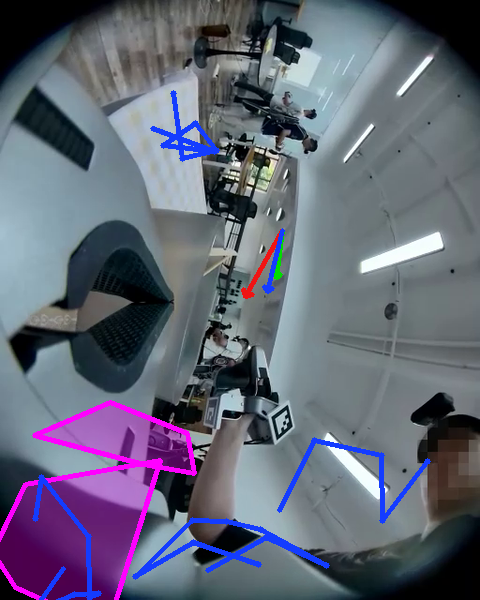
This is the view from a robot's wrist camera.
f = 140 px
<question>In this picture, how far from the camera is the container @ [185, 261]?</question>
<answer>About 0.7 feet.</answer>
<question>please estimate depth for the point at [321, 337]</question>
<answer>About 9.9 feet.</answer>
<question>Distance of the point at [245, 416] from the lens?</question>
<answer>About 0.7 feet.</answer>
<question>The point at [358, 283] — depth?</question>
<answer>About 8.8 feet.</answer>
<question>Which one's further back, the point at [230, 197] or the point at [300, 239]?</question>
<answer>The point at [300, 239].</answer>
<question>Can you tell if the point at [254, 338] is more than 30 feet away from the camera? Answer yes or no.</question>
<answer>No.</answer>
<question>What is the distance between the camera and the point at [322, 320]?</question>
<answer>About 10.0 feet.</answer>
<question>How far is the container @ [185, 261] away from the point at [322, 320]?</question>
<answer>About 11.6 feet.</answer>
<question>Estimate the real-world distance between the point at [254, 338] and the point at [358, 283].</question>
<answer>About 12.5 feet.</answer>
